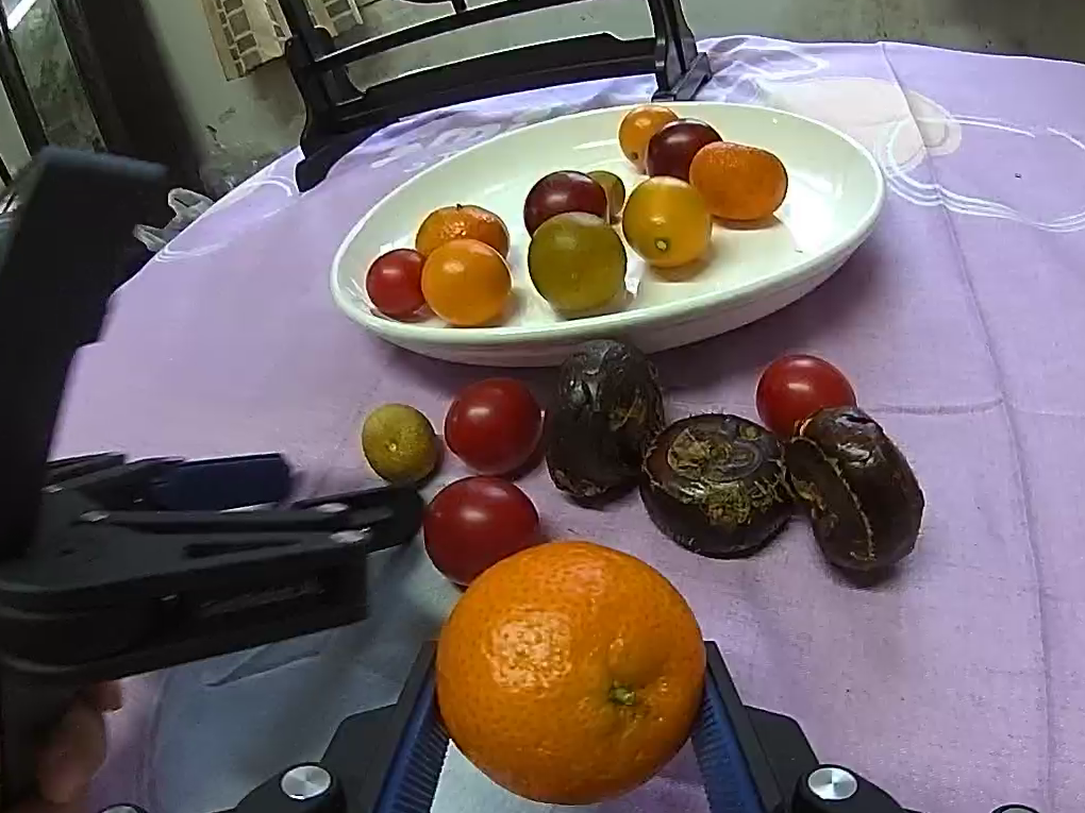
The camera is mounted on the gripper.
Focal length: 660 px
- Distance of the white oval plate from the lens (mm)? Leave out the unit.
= 190
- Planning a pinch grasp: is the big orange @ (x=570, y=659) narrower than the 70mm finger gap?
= yep
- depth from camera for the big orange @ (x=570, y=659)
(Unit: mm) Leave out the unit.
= 95
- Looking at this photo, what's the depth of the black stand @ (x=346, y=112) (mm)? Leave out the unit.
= 537
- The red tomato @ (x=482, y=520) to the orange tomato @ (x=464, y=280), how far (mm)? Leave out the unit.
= 117
